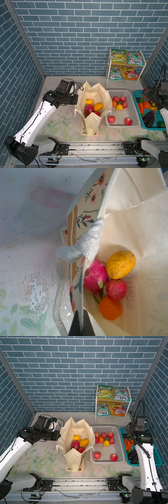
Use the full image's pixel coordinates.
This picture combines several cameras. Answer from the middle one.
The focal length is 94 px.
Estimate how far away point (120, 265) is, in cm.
23.5
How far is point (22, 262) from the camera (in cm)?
29.9
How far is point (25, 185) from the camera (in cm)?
32.6
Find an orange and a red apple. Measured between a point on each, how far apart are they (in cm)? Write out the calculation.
Orange: at (110, 307), depth: about 24.0 cm
Red apple: at (116, 289), depth: about 24.7 cm
Offset in the image plane: about 4.5 cm
Depth offset = 24.7 - 24.0 = 0.7 cm
Distance = sqrt(offset in the image plane^2 + depth offset^2) = sqrt(4.5^2 + 0.7^2) = 4.6 cm
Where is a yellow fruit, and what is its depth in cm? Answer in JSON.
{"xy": [120, 264], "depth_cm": 23.5}
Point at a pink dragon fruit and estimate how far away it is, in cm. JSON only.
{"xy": [94, 275], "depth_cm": 24.4}
